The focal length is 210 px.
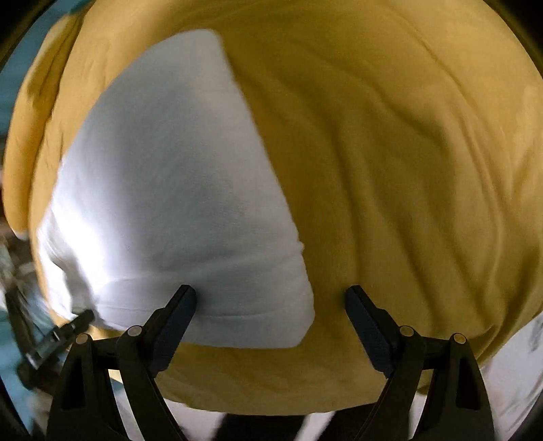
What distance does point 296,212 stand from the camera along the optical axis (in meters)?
0.121

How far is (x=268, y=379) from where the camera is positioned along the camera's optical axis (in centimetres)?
14.3

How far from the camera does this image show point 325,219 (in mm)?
119

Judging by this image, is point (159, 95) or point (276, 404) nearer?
point (159, 95)

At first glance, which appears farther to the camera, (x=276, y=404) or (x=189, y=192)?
(x=276, y=404)

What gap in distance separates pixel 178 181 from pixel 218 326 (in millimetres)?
89

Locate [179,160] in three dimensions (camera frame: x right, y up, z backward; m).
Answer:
(-0.050, 0.039, -0.102)

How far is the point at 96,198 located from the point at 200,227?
98 mm

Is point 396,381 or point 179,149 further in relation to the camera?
point 179,149

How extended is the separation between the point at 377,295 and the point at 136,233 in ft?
0.522

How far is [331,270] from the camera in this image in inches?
4.82

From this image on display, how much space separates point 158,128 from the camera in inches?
3.90

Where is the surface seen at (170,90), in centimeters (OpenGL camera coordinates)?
(-5.9, 8.3, -9.3)

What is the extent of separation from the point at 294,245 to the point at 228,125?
76mm

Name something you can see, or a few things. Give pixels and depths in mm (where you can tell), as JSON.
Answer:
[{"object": "yellow cloth", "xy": [407, 169]}, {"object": "pants", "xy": [176, 189], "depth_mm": 106}]

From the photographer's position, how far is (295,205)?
0.121 m

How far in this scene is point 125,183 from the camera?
11.1 cm

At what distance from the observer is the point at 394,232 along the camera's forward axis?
0.375ft
